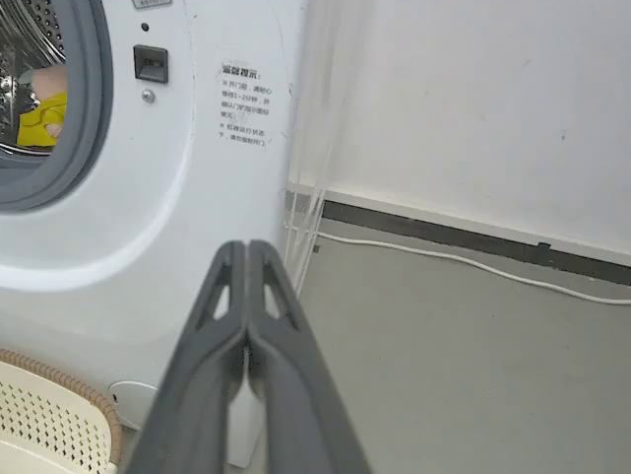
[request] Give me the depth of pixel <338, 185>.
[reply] 36.3 inches.
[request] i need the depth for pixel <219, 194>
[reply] 12.6 inches.
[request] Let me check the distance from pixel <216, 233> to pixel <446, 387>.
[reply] 20.3 inches.
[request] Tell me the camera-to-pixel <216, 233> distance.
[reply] 13.4 inches.
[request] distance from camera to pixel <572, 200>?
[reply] 34.0 inches.
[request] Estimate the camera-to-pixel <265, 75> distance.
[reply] 10.4 inches.
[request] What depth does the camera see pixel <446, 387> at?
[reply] 28.8 inches.
